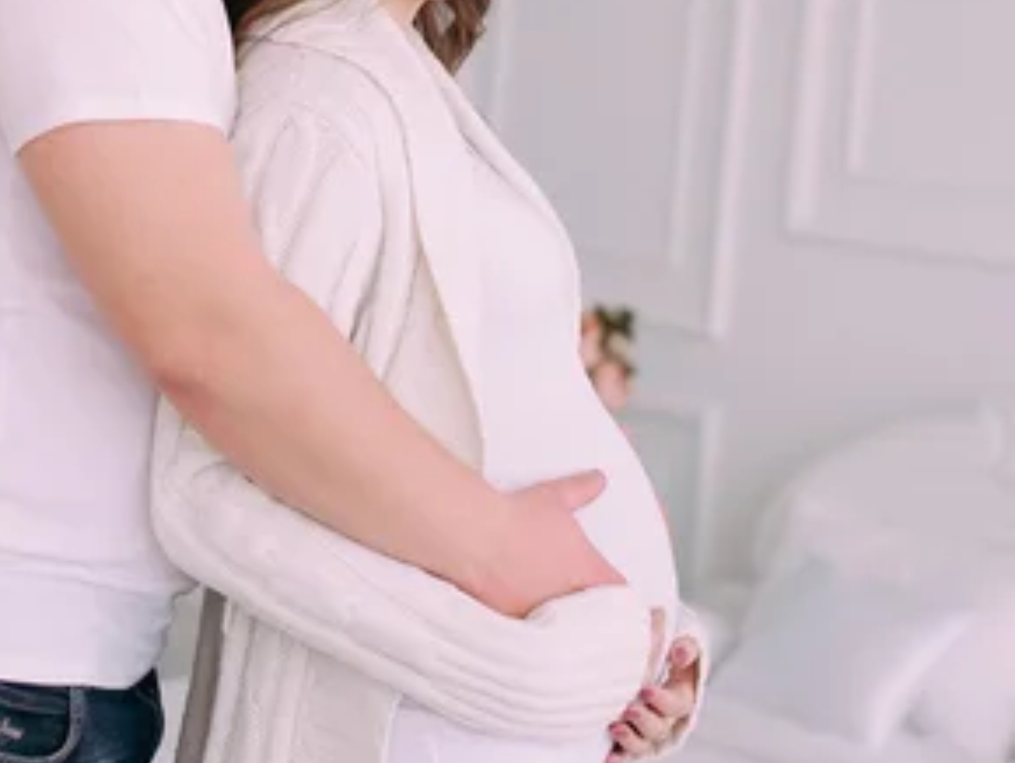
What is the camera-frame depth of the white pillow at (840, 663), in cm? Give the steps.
Edge pixels: (746, 613), (925, 678)
Real size across the view ~ 24.7 cm
Size in the image = sqrt((925 - 746)**2 + (678 - 613)**2) = 190 px
Focal length ~ 2520 px
Distance from the camera = focal length * real size / size in the image = 2520 * 24.7 / 190 = 327.6 cm
